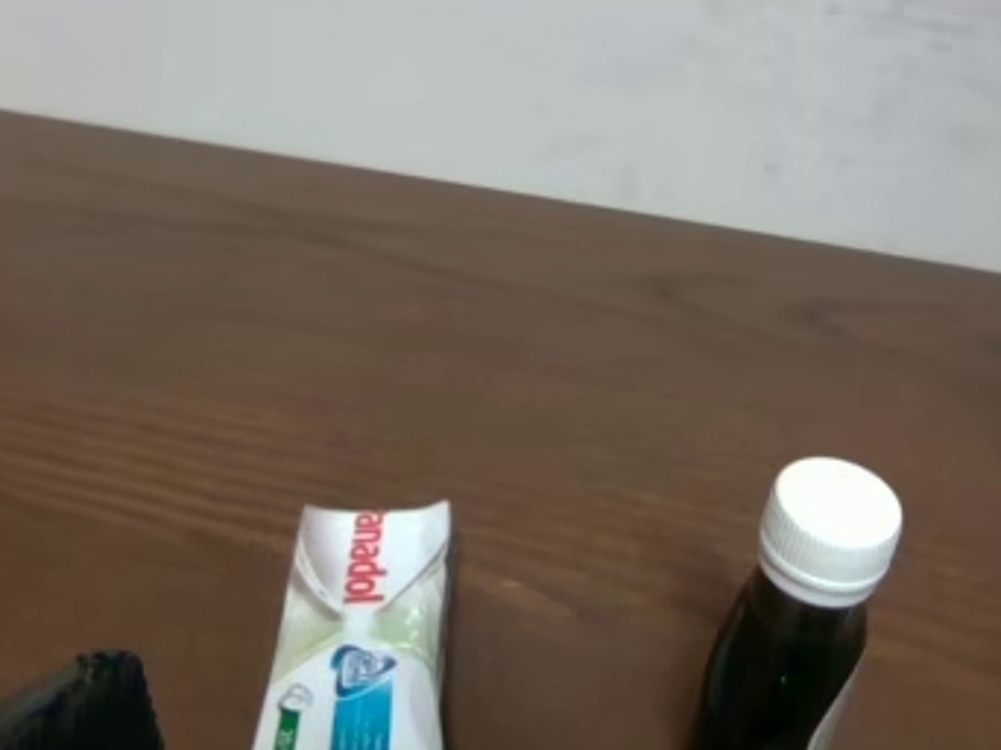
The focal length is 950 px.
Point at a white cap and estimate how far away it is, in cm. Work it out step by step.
Location: (832, 511)
Endpoints: (806, 602), (852, 463)
Size in the image = sqrt((852 - 806)^2 + (602 - 463)^2) = 146 px
Real size: about 3.5 cm
Distance from the camera = focal length * real size / size in the image = 950 * 3.5 / 146 = 22.8 cm
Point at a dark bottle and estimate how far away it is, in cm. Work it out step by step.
Location: (788, 648)
Endpoints: (721, 636), (849, 685)
Size in the image = sqrt((849 - 721)^2 + (685 - 636)^2) = 137 px
Real size: about 3.2 cm
Distance from the camera = focal length * real size / size in the image = 950 * 3.2 / 137 = 22.2 cm
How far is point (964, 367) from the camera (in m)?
0.510
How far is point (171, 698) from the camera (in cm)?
28.4
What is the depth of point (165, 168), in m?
0.623
